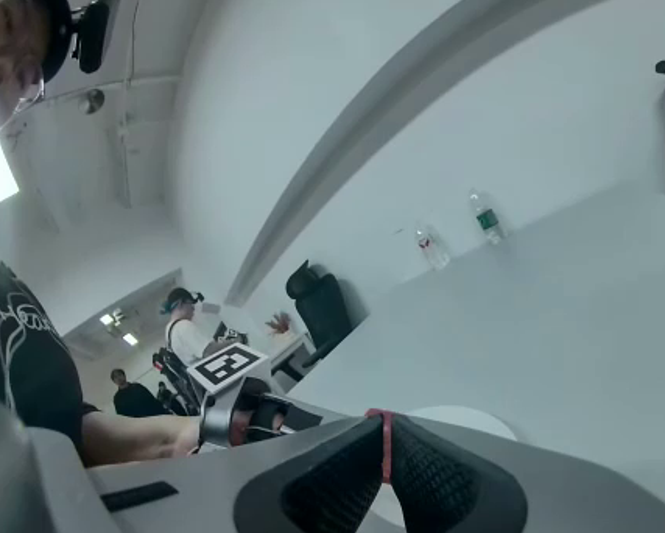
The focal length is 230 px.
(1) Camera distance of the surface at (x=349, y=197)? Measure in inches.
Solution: 46.6 inches
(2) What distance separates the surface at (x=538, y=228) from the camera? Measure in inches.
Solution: 21.8 inches
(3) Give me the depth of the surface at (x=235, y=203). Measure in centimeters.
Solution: 164.3 centimeters
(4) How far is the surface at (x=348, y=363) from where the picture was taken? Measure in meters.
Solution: 0.579 meters
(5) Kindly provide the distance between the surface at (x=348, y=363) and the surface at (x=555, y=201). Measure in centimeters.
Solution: 86.0 centimeters
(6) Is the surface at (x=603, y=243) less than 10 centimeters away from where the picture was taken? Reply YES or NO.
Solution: NO
